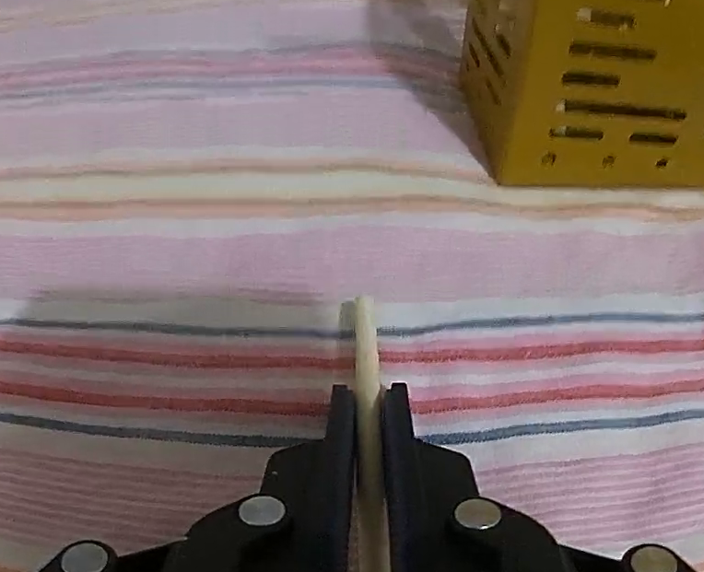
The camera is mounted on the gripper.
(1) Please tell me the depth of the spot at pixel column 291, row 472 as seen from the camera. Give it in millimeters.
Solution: Depth: 88 mm.
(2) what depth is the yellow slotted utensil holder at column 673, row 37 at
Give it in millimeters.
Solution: Depth: 139 mm.
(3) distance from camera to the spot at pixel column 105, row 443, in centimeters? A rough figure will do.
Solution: I'd say 13 cm.
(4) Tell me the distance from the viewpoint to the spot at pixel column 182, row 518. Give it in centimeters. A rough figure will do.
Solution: 12 cm.
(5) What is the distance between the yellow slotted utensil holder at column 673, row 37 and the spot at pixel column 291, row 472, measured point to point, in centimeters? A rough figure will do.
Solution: The distance is about 16 cm.
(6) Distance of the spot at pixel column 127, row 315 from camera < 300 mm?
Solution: yes
